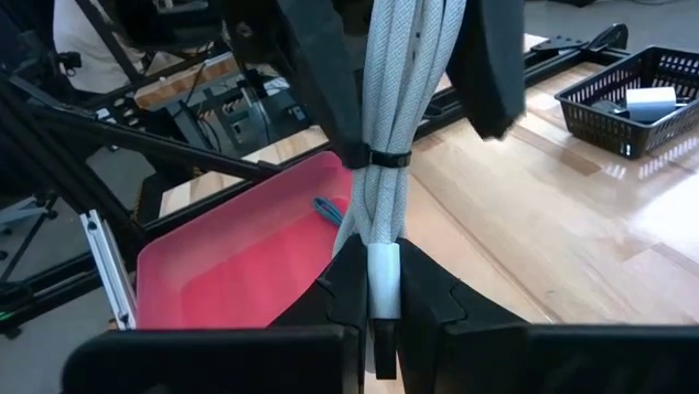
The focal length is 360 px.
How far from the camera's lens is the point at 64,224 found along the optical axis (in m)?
2.530

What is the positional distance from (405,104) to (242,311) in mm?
352

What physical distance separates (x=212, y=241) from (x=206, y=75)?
3.545ft

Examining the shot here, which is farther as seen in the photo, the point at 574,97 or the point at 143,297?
the point at 574,97

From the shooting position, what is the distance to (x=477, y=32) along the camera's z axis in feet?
0.273

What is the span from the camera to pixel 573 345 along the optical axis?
35mm

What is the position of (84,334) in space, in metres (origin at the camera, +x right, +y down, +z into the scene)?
(-1.247, 0.649, 1.673)

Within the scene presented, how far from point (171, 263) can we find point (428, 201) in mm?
313

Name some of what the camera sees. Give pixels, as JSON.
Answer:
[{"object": "dark band", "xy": [378, 160]}]

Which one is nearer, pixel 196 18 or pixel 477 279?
pixel 196 18

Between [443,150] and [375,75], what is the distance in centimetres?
42.8

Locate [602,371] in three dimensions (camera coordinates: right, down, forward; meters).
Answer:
(0.025, 0.017, 0.036)

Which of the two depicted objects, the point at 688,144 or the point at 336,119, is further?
the point at 688,144

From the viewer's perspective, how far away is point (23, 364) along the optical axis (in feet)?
5.413

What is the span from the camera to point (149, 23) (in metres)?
0.135

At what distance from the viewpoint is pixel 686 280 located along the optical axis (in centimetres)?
27.4

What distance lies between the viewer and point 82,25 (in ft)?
4.282

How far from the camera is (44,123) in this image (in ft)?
1.208
